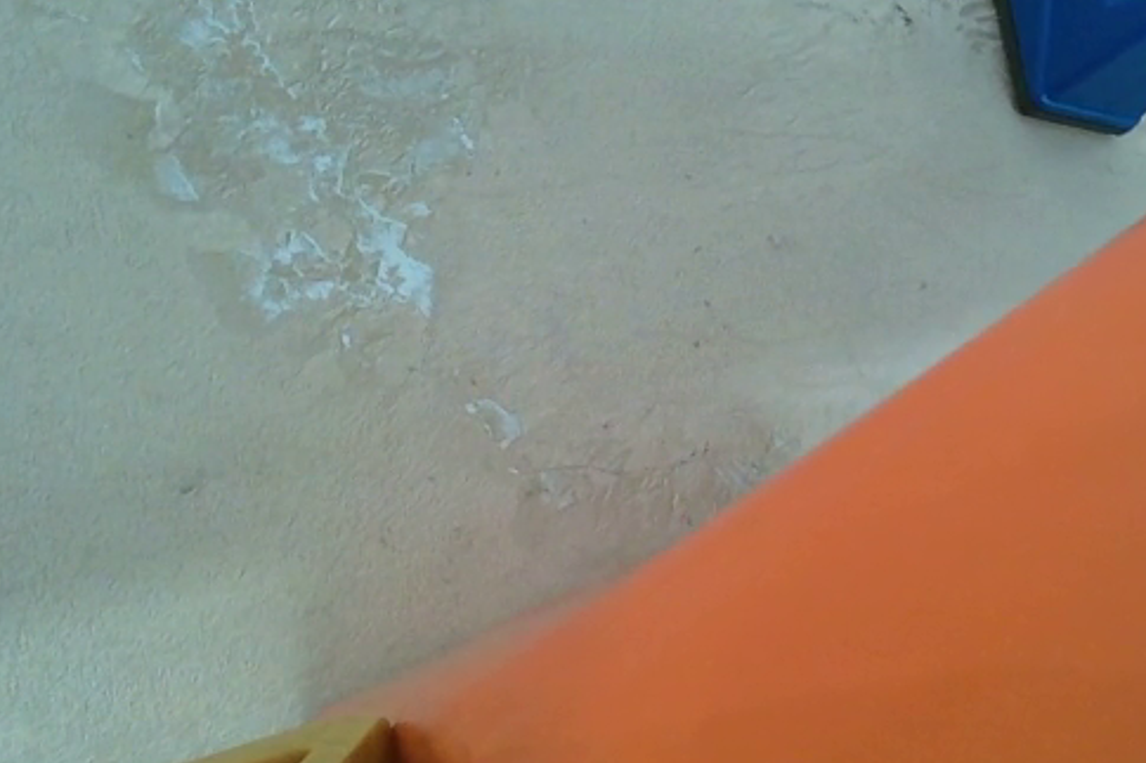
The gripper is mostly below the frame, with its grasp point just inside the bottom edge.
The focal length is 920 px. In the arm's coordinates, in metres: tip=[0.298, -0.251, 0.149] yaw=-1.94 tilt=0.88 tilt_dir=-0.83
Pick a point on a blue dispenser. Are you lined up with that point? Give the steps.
Blue dispenser: pixel (1111, 22)
Going straight down, the gripper lands at: (417, 721)
Error right in the picture ≈ 0.207 m
Error up in the picture ≈ 0.235 m
Picture right, in the arm's axes = (cos(yaw), sin(yaw)) = (cos(-1.94), sin(-1.94)) = (-0.361, -0.933)
Picture up, in the arm's axes = (-sin(yaw), cos(yaw)) = (0.933, -0.361)
Move = error right × picture right + error up × picture up = 0.207 × (-0.361, -0.933) + 0.235 × (0.933, -0.361) = (0.145, -0.278) m
Goal = tip + move = (0.298, -0.251) + (0.145, -0.278) = (0.443, -0.529) m
Length of the move = √(0.145² + (-0.278)²) = 0.314 m
Lined up (within 0.02 m)? 0.314 ≥ 0.02, so no
